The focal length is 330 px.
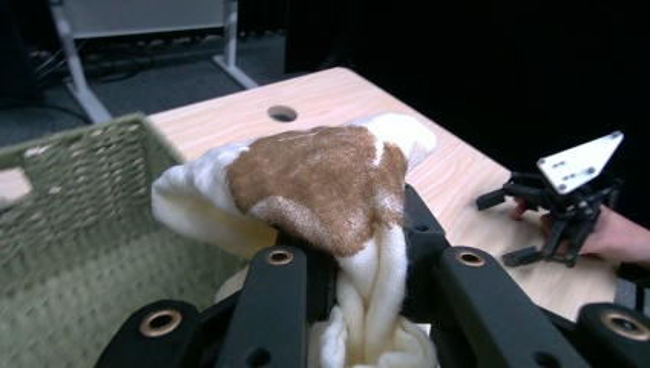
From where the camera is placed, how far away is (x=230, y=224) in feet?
0.380

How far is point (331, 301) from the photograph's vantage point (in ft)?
0.272

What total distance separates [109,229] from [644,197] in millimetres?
1217

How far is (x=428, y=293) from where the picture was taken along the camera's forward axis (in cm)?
8.0

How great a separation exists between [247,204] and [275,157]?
0.052ft

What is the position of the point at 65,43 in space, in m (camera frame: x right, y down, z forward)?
(-1.065, -0.576, 1.352)

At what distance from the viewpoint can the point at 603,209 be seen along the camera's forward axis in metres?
0.414

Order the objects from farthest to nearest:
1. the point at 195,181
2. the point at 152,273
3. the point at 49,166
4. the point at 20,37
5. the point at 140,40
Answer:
the point at 140,40, the point at 20,37, the point at 152,273, the point at 49,166, the point at 195,181

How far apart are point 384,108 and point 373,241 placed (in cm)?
59.1

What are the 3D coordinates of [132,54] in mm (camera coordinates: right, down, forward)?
(-1053, -710, 1806)

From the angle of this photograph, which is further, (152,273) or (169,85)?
(169,85)

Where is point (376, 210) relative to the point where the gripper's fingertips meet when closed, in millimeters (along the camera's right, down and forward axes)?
(3, -1, -31)

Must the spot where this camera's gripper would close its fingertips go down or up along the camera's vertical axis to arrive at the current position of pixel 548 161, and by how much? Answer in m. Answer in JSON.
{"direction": "up", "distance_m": 0.034}

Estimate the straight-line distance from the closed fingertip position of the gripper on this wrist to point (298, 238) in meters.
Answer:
0.035

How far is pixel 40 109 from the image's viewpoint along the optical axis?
1.365 meters

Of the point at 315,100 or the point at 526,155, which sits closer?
the point at 315,100

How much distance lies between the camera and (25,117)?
1.316m

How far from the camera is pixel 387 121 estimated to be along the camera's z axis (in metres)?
0.106

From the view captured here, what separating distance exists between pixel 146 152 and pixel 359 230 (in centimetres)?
29.5

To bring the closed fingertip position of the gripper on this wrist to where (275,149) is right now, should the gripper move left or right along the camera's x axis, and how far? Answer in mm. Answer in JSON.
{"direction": "left", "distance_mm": 24}

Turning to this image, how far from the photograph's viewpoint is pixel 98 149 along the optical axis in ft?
0.945

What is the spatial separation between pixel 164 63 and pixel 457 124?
1561 mm

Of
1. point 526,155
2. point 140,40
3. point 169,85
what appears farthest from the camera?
point 140,40

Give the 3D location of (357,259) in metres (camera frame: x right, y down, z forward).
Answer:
(0.008, 0.018, 0.079)

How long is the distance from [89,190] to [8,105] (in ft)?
4.830

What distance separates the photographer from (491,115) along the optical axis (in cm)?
117.7

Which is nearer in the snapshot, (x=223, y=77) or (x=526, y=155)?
(x=526, y=155)
